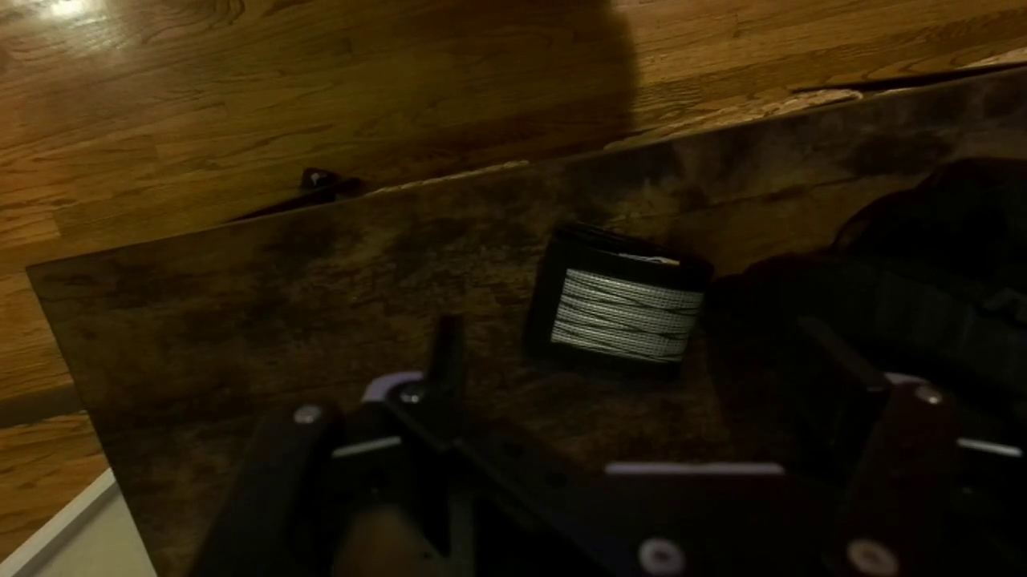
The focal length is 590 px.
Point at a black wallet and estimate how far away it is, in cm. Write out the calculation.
Location: (620, 308)
Opposite edges: (535, 284), (694, 327)
Size in pixels = sqrt((694 - 535)^2 + (327 - 284)^2) = 165 px
Real size ≈ 11.4 cm
Depth = focal length * real size / size in pixels = 590 * 11.4 / 165 = 40.8 cm
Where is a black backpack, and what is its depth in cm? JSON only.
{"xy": [955, 233], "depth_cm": 33.8}
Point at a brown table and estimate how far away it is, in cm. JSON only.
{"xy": [241, 320], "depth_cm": 43.0}
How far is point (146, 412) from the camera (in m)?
0.45
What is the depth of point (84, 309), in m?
0.44
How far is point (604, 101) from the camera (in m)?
1.22
